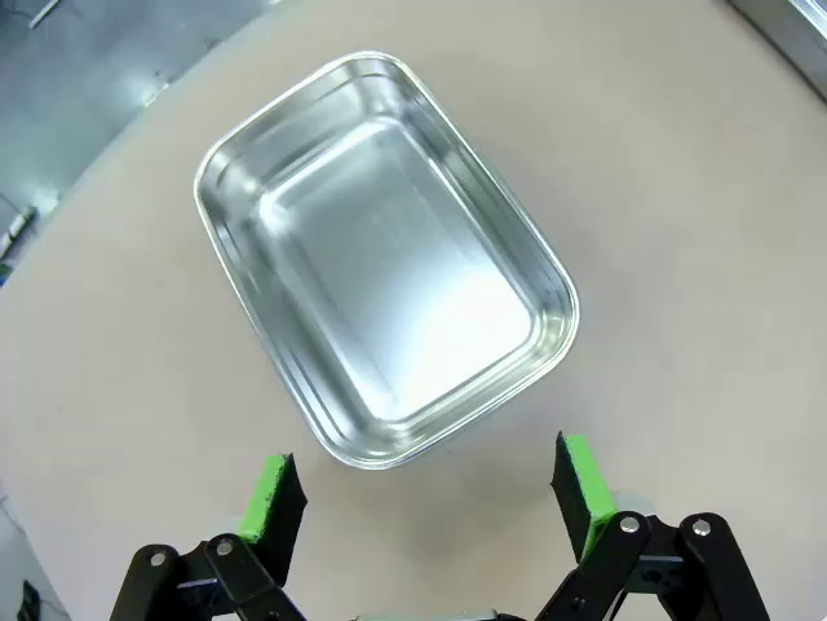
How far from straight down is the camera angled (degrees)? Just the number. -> 11
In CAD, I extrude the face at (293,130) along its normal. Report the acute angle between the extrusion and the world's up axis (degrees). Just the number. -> 82
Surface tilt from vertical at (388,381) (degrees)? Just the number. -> 89
